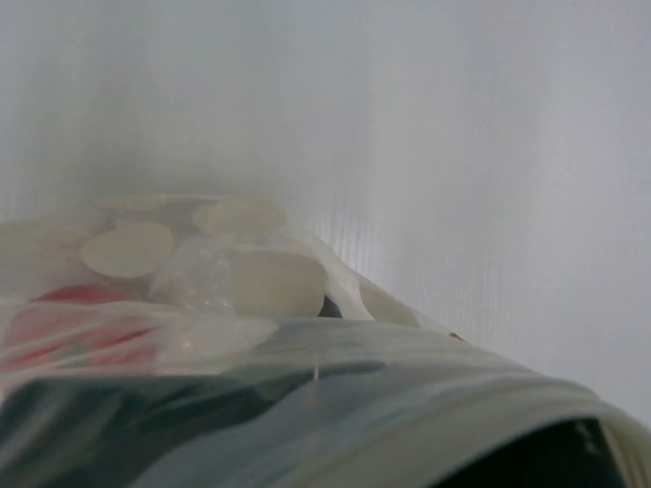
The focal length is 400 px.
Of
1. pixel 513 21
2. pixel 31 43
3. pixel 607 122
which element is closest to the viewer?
pixel 31 43

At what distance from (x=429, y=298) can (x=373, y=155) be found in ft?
0.33

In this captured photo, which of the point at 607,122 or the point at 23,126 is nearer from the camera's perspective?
the point at 23,126

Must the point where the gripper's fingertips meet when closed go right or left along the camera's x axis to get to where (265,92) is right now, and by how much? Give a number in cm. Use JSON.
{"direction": "left", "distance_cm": 3.2}

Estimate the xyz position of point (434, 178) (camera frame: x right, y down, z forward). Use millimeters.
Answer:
(73, -46, 264)

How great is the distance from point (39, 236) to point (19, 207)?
1.9 centimetres

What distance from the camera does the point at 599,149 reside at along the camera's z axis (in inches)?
11.48

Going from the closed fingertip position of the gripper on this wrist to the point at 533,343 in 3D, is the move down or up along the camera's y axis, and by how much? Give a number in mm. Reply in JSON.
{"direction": "down", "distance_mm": 49}

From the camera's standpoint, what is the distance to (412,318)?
25.9cm

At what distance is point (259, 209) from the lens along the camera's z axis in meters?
0.24

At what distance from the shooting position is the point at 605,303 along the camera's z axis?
29.9cm

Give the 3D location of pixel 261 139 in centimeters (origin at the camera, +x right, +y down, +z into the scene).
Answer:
(-3.8, -6.5, 23.9)

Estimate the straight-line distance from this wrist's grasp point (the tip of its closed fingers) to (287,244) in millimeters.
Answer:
91

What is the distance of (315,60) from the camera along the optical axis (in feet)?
0.80

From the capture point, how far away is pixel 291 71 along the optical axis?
0.790ft

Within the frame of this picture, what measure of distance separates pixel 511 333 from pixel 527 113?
15.6cm

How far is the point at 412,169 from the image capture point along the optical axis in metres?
0.26

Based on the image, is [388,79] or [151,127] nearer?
[151,127]

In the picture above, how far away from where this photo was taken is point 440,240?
0.875 ft

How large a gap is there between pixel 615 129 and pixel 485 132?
11.0cm

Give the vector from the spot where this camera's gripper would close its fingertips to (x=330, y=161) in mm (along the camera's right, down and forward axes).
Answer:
(7, -74, 99)

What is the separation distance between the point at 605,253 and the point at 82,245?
352mm

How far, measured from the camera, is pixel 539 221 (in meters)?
0.28

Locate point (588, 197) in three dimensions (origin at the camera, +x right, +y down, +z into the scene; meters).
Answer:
(0.194, -0.037, 0.291)

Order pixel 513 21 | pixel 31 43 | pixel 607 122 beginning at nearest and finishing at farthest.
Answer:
pixel 31 43
pixel 513 21
pixel 607 122

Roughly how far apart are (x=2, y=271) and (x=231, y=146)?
13.6 centimetres
